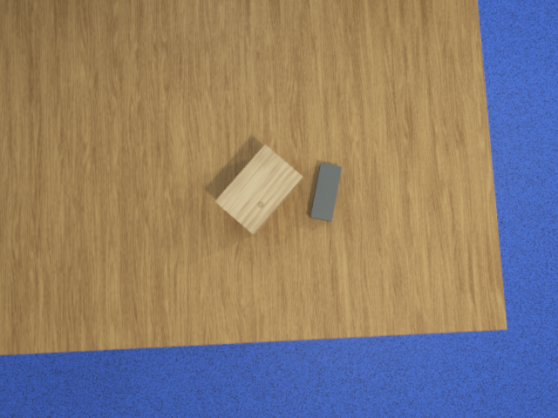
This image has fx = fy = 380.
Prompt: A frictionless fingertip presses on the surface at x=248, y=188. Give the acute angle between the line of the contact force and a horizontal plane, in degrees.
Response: 90

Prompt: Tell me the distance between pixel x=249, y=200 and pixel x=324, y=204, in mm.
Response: 149

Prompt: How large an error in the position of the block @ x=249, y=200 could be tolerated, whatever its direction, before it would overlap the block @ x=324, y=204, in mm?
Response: 31

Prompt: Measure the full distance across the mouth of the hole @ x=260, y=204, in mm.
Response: 11

